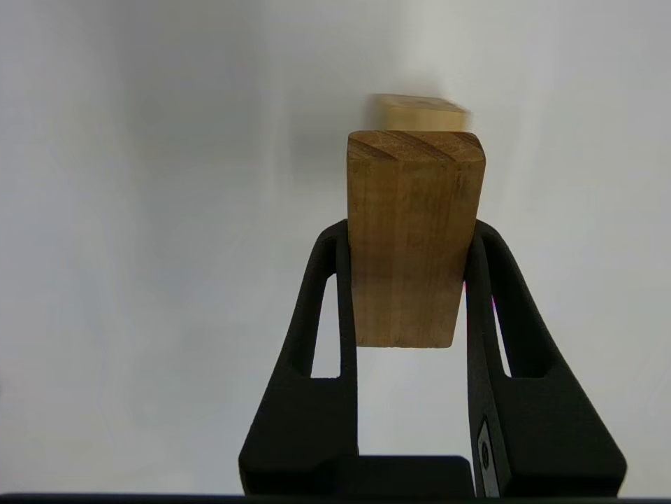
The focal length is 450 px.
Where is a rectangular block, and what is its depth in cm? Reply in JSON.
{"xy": [410, 191], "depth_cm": 11.7}
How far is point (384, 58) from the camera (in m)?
0.21
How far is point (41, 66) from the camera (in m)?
0.19
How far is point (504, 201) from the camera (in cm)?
26.0
